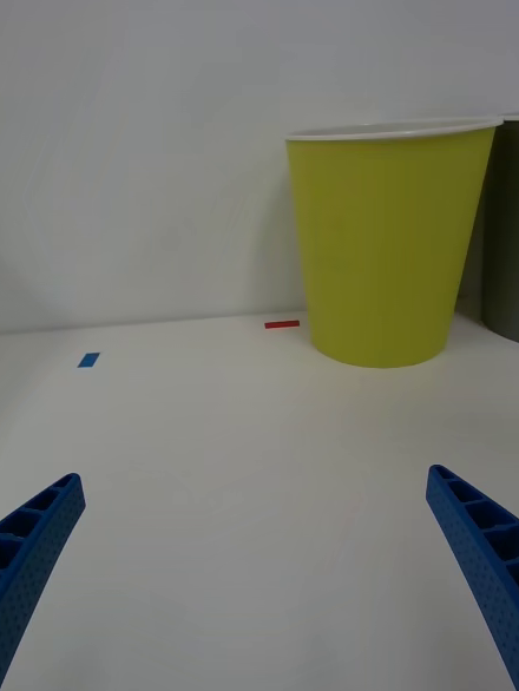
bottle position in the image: Not in frame
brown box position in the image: Not found
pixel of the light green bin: (x=385, y=243)
